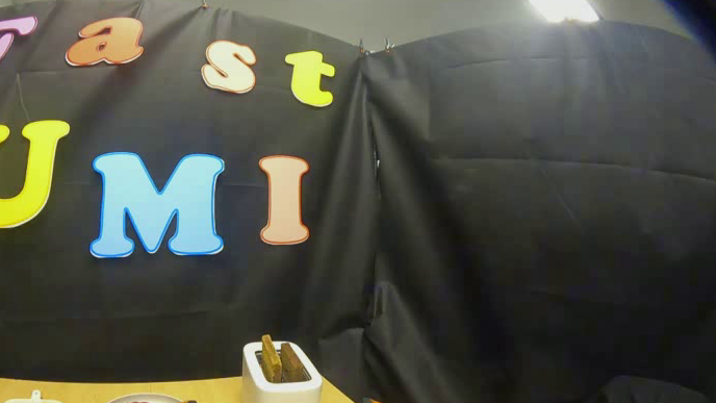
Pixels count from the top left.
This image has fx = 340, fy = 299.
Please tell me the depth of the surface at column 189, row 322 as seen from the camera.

78.5 centimeters or so.

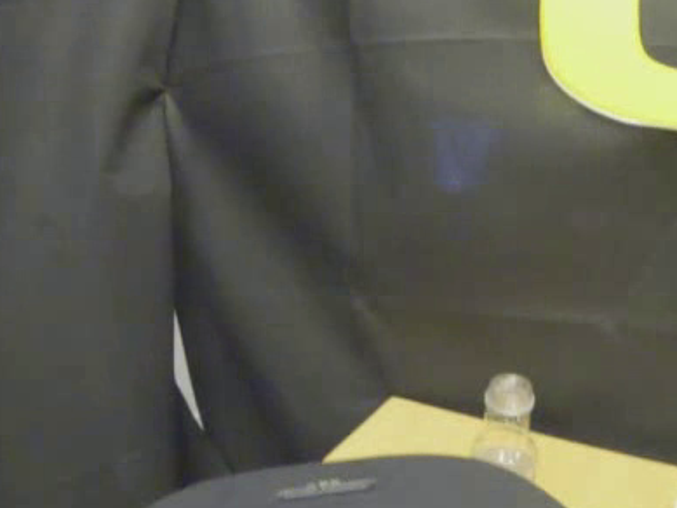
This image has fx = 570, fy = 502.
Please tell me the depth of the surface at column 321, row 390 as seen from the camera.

82.6 centimeters or so.

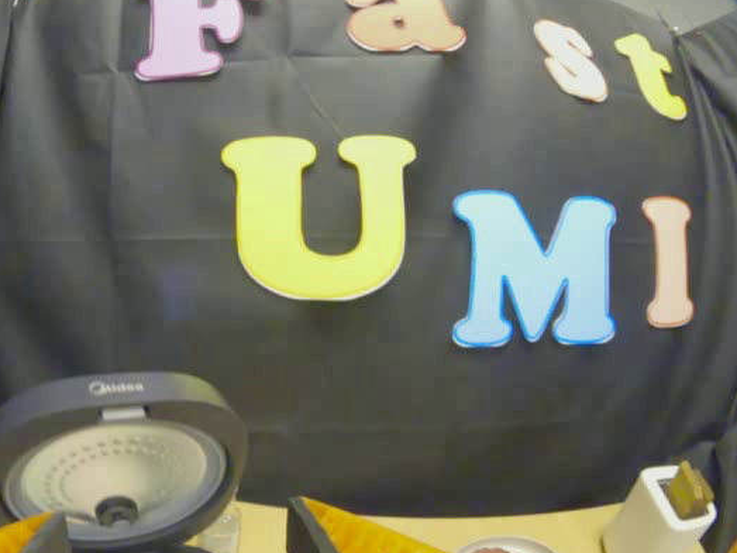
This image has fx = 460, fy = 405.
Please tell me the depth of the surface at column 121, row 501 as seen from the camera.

31.4 centimeters or so.

